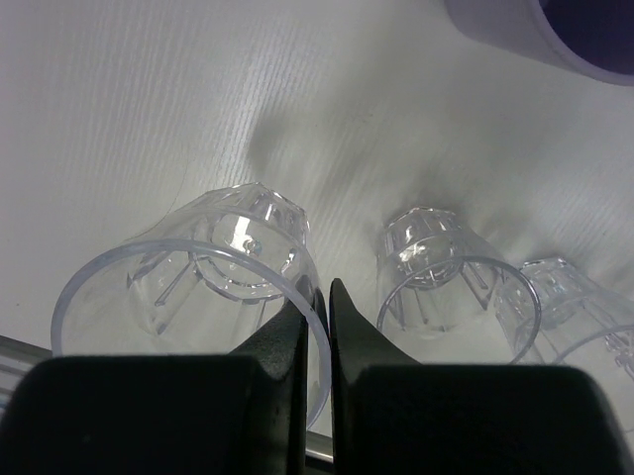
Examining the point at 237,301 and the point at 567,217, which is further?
the point at 567,217

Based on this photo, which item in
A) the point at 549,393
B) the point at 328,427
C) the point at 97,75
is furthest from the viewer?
the point at 97,75

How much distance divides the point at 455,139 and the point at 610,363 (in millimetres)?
242

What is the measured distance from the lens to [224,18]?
220 mm

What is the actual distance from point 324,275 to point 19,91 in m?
0.231

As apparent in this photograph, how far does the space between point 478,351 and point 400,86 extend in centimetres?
22.0

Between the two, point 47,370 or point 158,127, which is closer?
point 47,370

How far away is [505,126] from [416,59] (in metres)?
0.070

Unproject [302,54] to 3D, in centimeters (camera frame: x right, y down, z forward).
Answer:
(-1.2, -10.8, 22.7)

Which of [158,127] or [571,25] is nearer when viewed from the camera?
[571,25]

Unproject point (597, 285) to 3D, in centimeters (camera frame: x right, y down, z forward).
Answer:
(20.2, 3.4, 28.1)

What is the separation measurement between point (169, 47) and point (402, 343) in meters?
0.268

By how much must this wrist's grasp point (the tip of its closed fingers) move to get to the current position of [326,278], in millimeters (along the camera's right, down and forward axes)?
(5, 11, 143)

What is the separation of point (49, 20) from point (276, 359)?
0.846ft

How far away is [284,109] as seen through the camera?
240 millimetres

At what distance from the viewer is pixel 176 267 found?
0.571ft

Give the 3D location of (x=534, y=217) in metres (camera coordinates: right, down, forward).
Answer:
(0.147, -0.015, 0.267)

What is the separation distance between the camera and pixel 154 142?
9.88 inches

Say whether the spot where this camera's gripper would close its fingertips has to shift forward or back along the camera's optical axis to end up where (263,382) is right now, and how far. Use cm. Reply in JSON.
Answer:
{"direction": "back", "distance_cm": 10.7}

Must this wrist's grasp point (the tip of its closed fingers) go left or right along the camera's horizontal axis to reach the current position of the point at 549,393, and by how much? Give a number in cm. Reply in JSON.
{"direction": "right", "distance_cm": 2.1}

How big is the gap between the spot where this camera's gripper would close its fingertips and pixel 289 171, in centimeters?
12.7

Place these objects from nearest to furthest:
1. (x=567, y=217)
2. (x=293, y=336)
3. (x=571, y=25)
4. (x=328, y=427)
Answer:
(x=328, y=427)
(x=293, y=336)
(x=571, y=25)
(x=567, y=217)

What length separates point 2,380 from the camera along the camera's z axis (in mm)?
344

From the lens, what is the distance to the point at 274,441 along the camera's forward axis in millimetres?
51

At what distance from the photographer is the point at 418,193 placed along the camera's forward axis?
0.858 feet

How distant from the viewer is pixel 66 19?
22.2cm

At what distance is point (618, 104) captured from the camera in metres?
0.234
